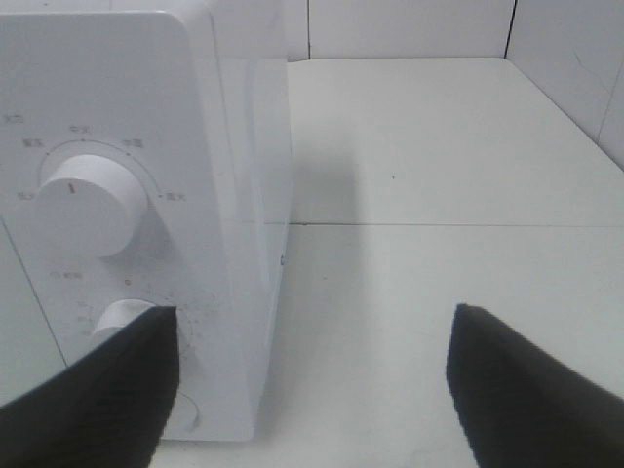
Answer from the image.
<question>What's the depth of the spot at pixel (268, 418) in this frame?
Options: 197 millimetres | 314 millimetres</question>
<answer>314 millimetres</answer>
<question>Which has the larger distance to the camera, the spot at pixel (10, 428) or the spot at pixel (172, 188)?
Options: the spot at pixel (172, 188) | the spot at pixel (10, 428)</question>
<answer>the spot at pixel (172, 188)</answer>
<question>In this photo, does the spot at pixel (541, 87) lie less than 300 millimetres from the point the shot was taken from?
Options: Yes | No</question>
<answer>No</answer>
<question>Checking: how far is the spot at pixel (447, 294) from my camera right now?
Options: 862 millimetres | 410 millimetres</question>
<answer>410 millimetres</answer>
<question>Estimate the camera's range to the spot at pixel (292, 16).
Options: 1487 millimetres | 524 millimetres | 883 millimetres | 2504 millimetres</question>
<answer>883 millimetres</answer>
